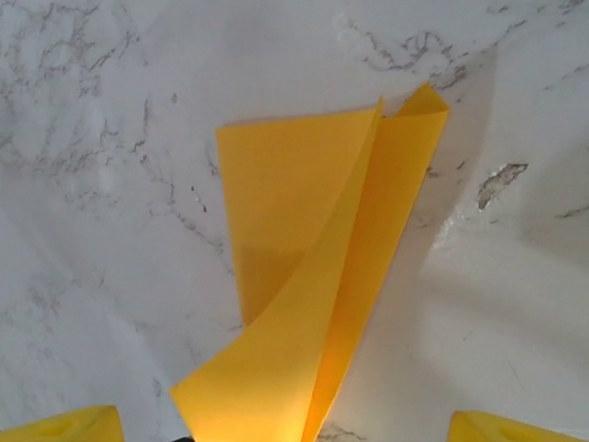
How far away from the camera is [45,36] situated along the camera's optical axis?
252 mm

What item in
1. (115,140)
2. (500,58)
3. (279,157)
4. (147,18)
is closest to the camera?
(500,58)

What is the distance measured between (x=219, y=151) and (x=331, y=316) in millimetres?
73

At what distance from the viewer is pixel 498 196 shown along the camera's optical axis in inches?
4.47

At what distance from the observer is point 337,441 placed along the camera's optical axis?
6.83 inches

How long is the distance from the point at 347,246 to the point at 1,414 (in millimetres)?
715

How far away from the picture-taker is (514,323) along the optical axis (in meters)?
0.12

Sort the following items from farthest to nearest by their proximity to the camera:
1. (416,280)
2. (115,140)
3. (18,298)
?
(18,298), (115,140), (416,280)

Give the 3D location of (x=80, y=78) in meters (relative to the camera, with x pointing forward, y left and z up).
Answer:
(0.238, 0.106, 0.070)

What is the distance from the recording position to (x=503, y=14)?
10.4 cm

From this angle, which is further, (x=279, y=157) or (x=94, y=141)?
(x=94, y=141)

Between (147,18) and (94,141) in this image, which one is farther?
(94,141)

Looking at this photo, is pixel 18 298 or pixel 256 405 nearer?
pixel 256 405

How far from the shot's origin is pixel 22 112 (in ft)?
0.99

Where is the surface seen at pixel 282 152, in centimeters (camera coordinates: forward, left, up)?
(15.5, 0.4, 2.2)

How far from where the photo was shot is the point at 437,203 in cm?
12.5

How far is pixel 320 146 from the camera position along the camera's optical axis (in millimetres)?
144

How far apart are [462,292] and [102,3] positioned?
0.19 metres

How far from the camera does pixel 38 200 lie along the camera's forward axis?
32.1cm

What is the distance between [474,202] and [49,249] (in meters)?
0.30

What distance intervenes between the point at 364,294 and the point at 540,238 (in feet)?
0.17

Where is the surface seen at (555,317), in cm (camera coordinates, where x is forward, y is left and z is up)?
(11.1, -6.0, -2.2)

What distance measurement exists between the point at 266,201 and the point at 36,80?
0.623 ft
